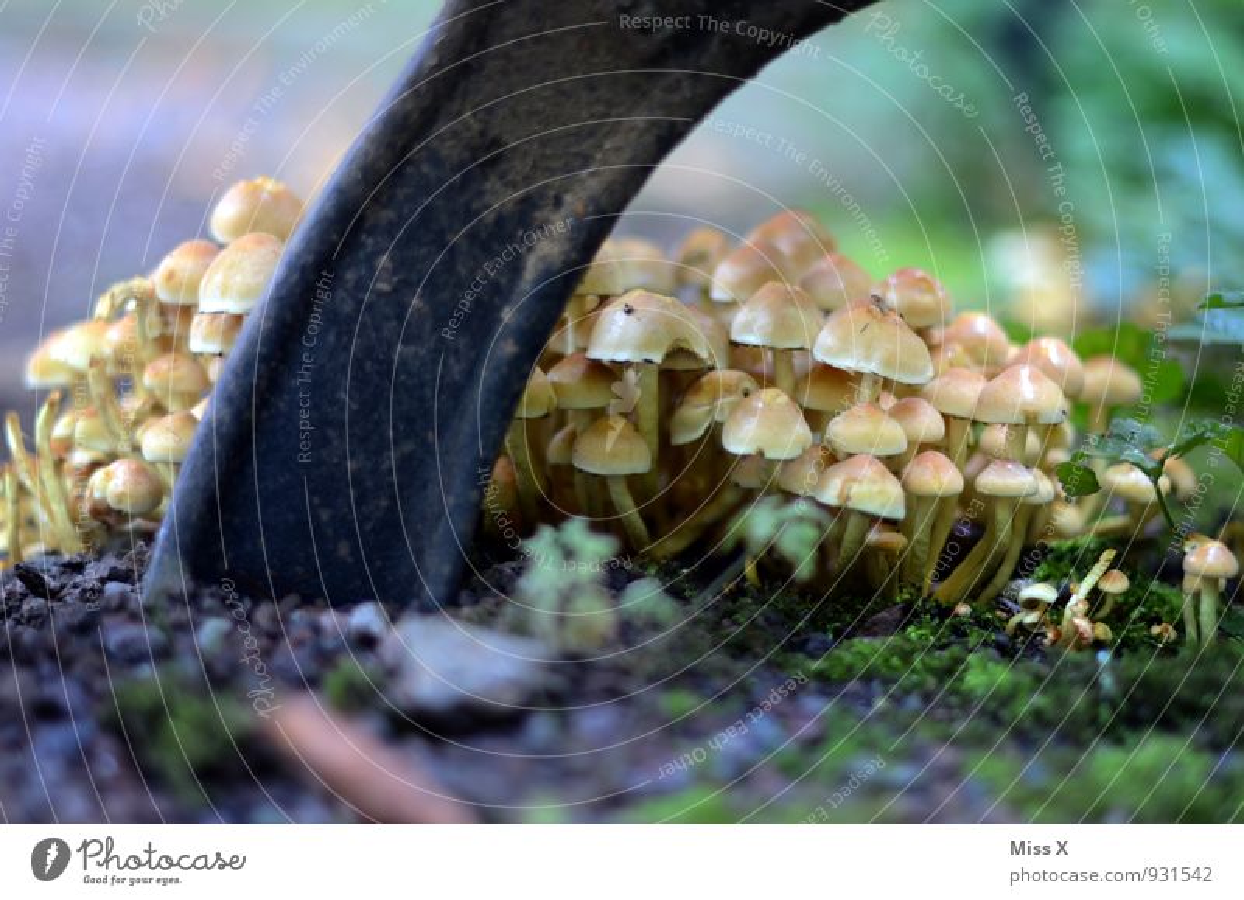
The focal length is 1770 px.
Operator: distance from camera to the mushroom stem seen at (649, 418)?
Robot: 423 mm
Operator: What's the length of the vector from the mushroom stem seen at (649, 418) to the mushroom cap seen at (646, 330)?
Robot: 30 mm
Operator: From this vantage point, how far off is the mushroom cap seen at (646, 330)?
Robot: 400 mm
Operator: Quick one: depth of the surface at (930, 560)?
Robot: 433 mm
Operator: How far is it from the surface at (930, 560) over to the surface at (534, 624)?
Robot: 107 mm
